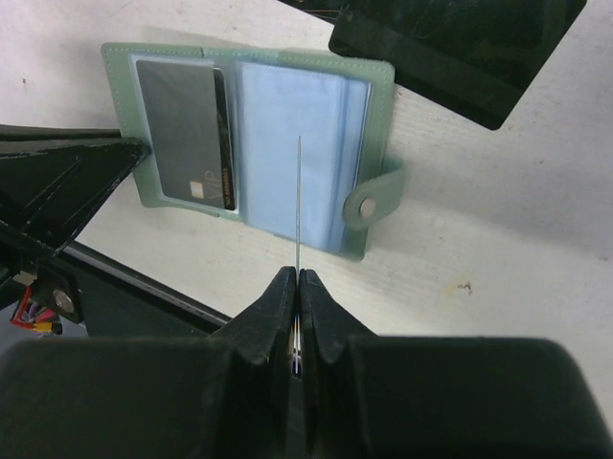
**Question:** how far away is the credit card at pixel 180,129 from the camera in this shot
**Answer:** Relative to the camera, the credit card at pixel 180,129 sits at a depth of 217 millimeters.

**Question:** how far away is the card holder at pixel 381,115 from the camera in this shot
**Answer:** Relative to the camera, the card holder at pixel 381,115 sits at a depth of 175 millimeters.

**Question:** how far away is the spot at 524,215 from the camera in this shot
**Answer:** Relative to the camera, the spot at 524,215 sits at a depth of 170 millimeters.

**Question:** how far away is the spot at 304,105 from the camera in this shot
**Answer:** Relative to the camera, the spot at 304,105 sits at a depth of 179 millimeters.

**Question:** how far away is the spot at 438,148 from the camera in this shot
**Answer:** Relative to the camera, the spot at 438,148 sits at a depth of 174 millimeters.

